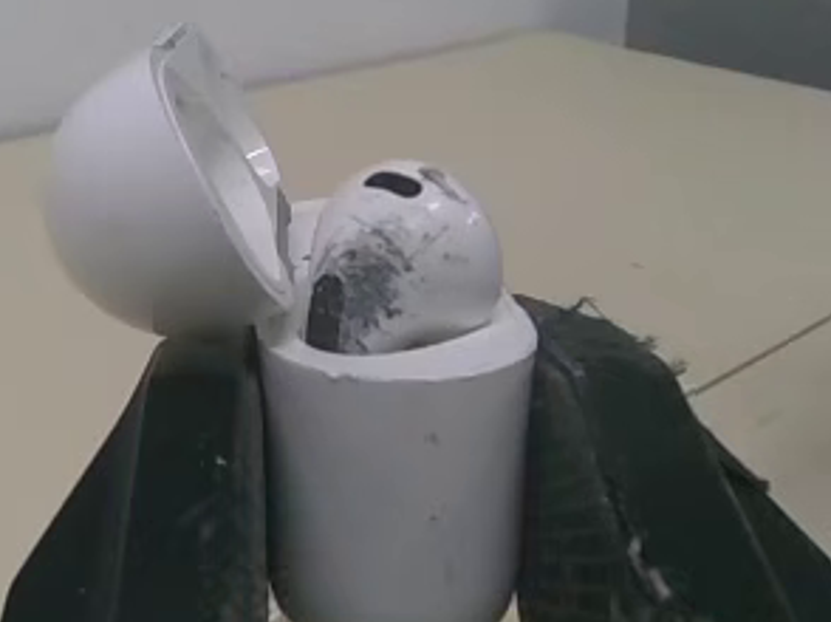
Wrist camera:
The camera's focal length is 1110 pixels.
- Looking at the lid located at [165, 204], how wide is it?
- 2 centimetres
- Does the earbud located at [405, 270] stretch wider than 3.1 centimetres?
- no
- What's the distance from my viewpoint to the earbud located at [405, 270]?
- 8 centimetres
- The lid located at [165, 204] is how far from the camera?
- 8 centimetres
